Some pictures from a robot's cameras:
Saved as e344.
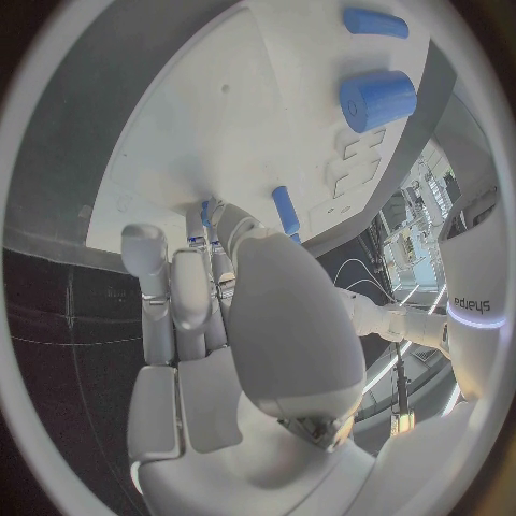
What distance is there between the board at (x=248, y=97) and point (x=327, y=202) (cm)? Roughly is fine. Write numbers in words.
twenty centimetres
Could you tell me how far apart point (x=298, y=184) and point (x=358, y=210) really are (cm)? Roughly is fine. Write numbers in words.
twenty-six centimetres
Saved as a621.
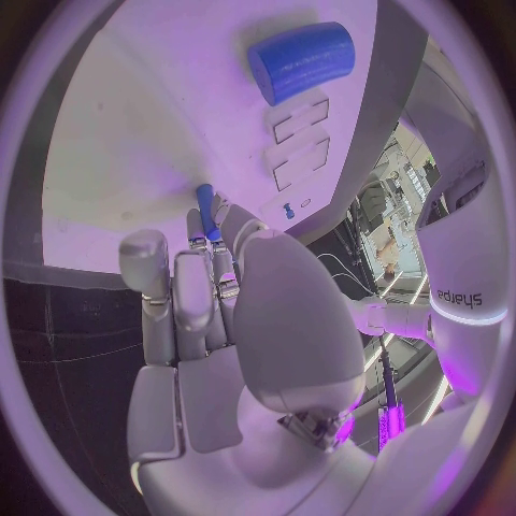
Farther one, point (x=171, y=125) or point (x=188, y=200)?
point (x=188, y=200)
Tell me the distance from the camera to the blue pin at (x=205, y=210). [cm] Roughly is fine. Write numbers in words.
thirteen centimetres
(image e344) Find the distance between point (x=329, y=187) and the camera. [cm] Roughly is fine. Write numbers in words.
seventeen centimetres
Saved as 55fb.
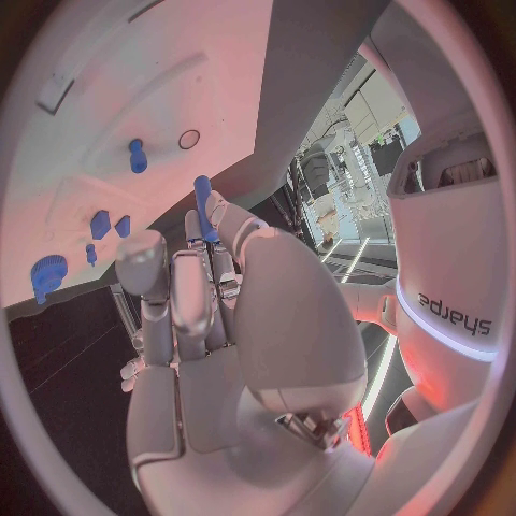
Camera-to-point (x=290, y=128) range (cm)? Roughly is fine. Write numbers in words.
twenty-one centimetres
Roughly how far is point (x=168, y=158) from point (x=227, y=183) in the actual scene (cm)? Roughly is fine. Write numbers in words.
seventeen centimetres
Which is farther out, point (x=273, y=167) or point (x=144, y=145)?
point (x=273, y=167)
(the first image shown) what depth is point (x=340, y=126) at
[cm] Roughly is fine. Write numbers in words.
ten centimetres
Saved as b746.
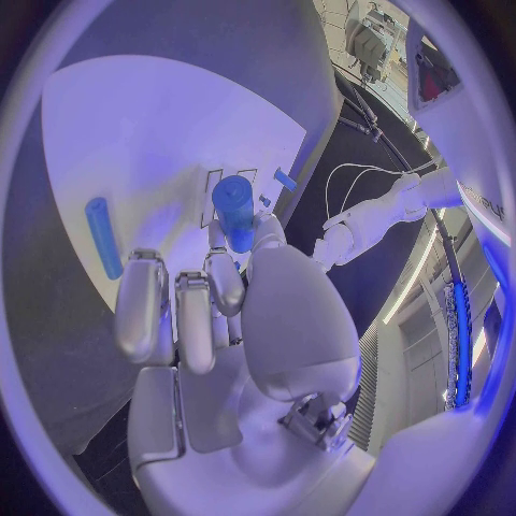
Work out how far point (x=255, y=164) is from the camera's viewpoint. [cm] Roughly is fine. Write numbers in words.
nineteen centimetres
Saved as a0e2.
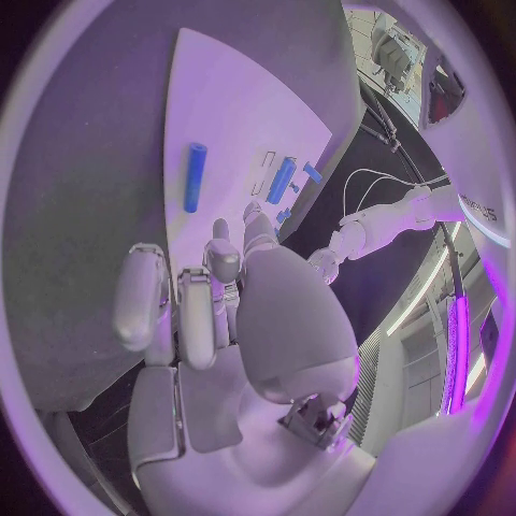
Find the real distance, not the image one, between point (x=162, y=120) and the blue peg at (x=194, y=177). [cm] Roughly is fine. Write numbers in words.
four centimetres
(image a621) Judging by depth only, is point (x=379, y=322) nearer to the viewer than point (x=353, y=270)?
yes
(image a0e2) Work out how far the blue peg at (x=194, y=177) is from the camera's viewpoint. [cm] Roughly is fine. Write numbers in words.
eleven centimetres
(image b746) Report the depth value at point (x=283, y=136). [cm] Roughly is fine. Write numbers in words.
twenty-one centimetres
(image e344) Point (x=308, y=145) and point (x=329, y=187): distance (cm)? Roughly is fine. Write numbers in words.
eight centimetres
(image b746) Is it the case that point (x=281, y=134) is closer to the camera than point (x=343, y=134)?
yes
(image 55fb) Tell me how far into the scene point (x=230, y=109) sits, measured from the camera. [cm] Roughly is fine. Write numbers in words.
twelve centimetres
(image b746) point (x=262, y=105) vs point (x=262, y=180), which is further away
point (x=262, y=180)
